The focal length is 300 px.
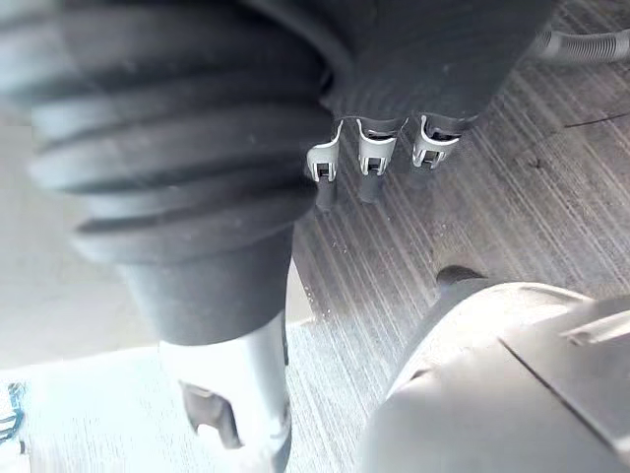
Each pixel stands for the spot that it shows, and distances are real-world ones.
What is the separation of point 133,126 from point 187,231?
17 millimetres

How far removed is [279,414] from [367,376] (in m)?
0.63

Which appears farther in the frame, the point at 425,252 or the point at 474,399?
the point at 425,252

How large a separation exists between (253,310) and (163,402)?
108.1cm

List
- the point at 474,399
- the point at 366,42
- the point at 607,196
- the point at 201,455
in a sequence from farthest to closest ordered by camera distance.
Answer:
the point at 201,455 > the point at 607,196 > the point at 474,399 > the point at 366,42

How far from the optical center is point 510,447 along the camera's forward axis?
0.11 m

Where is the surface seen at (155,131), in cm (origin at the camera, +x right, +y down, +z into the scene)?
(-2.2, -1.7, 4.3)

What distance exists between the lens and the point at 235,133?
0.05 metres

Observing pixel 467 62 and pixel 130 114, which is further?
pixel 467 62

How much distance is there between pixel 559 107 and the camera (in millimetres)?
529

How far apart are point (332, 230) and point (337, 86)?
24.84 inches

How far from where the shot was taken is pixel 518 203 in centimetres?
54.3

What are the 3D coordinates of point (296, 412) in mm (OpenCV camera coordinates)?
(-26, 391, 713)

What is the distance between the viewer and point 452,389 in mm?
151

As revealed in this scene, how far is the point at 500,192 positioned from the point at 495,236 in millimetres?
82

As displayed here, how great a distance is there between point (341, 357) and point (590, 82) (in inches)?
27.46

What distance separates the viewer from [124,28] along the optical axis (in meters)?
0.04

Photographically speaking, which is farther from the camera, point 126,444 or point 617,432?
point 126,444

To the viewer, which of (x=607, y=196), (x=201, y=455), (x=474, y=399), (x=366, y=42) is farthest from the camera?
(x=201, y=455)

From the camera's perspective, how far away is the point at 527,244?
1.745 feet

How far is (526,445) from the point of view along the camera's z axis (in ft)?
0.37

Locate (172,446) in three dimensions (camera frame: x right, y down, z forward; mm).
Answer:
(-406, 595, 894)

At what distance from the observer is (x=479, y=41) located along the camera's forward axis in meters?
0.07
